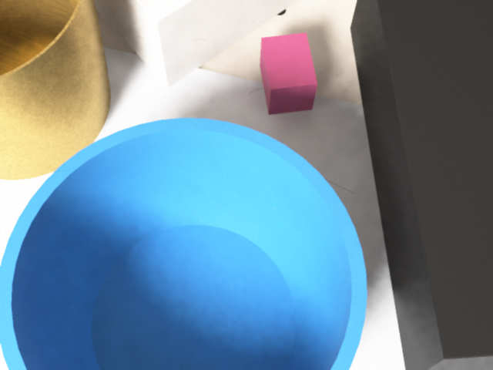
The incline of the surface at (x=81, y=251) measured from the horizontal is 72°.
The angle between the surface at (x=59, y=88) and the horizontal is 87°.
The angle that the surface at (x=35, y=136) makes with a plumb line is 4°.
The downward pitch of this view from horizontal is 66°.
